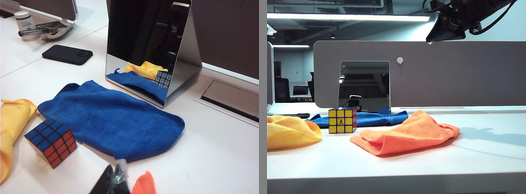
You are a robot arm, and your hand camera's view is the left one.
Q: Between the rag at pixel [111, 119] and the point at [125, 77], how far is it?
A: Approx. 0.131 meters
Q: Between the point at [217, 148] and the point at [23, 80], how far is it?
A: Approx. 0.536 meters
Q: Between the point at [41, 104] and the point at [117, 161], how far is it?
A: Approx. 0.235 meters
